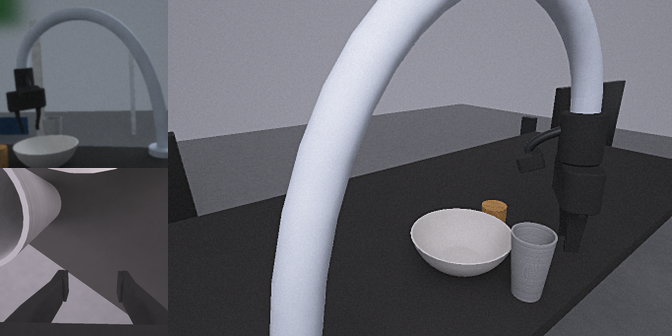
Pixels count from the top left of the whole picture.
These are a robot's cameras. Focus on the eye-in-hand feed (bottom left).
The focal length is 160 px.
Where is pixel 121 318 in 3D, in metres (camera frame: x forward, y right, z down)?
(0.991, 0.235, 0.413)

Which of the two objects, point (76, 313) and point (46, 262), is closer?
point (46, 262)

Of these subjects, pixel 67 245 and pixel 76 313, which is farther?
pixel 76 313

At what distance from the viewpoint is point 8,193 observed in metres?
0.16

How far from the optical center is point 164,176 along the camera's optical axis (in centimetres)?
16.4

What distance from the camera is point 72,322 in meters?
1.04

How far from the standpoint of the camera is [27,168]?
0.18 meters

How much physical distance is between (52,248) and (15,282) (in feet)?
2.90

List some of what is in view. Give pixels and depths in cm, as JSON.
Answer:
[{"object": "cup", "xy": [2, 207], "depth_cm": 15.4}]

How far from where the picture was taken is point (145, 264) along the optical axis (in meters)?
0.20

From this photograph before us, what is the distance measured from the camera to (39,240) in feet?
0.66

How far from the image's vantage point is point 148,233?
0.603ft

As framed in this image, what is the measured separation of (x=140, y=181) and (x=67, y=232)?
0.10 m

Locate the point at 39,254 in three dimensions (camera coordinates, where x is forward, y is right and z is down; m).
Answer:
(0.908, -0.245, 0.015)

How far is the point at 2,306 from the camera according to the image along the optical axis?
1.05 m

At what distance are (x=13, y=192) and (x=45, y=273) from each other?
0.81 meters
